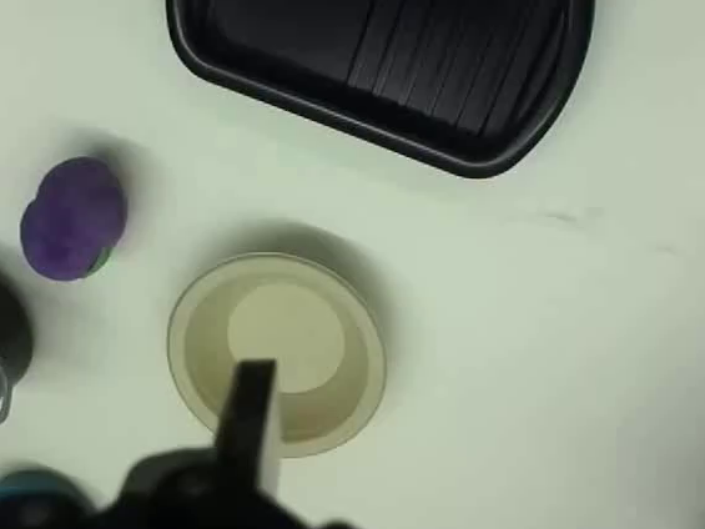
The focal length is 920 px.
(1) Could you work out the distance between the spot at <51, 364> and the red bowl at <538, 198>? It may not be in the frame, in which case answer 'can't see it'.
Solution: can't see it
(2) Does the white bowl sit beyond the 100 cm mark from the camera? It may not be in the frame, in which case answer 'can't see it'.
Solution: No.
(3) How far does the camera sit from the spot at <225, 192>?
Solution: Approximately 64.1 cm.
